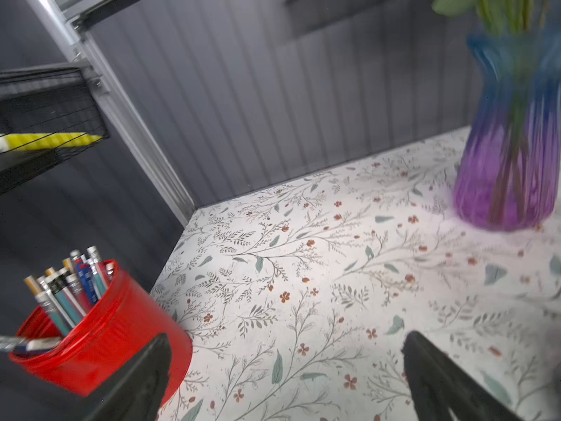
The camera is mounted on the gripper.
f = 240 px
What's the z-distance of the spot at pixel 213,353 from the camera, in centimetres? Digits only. 32.1
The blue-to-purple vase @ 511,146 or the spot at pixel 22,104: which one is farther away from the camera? spot at pixel 22,104
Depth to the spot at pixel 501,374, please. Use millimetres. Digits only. 202
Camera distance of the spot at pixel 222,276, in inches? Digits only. 17.1
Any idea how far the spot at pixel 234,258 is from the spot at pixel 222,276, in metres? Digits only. 0.041
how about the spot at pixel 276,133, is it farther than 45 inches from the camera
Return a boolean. false
